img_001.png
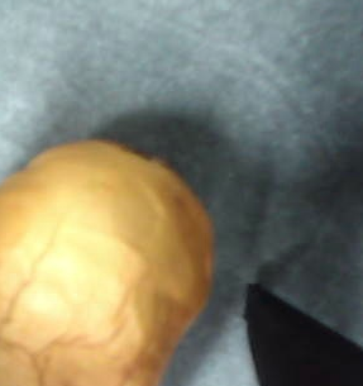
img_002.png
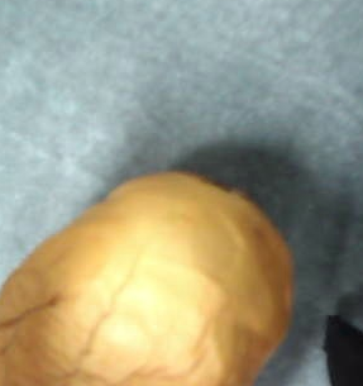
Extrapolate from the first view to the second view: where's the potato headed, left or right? Right
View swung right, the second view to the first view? Yes
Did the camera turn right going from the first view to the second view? No
